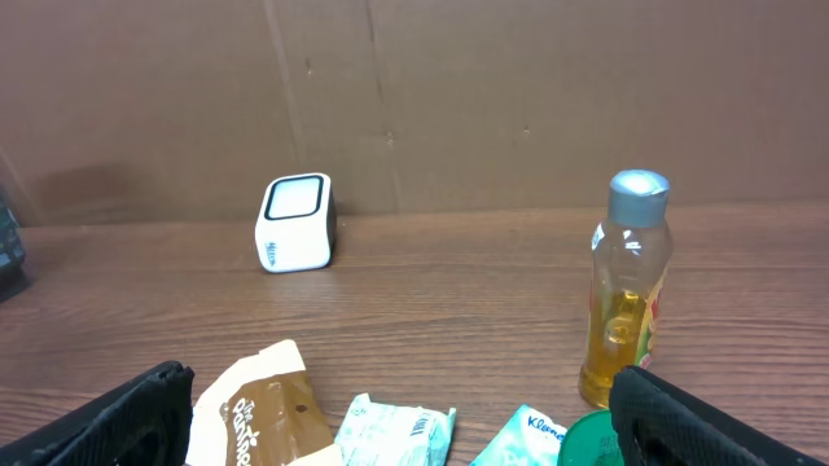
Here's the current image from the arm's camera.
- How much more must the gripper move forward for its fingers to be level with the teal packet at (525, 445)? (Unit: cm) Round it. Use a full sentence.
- The approach depth from the fingertips to the teal packet at (525, 445) is about 10 cm.
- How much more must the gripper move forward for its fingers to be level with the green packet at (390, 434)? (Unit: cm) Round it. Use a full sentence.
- The approach depth from the fingertips to the green packet at (390, 434) is about 12 cm.
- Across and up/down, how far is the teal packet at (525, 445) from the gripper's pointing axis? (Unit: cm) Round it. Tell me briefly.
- Move the gripper 7 cm right and 15 cm down.
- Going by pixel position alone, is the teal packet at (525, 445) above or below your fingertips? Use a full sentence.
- In the shot, the teal packet at (525, 445) is below the fingertips.
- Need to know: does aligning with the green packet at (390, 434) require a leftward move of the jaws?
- Yep.
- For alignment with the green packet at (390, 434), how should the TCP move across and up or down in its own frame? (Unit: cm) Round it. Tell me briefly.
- Move 1 cm left and 16 cm down.
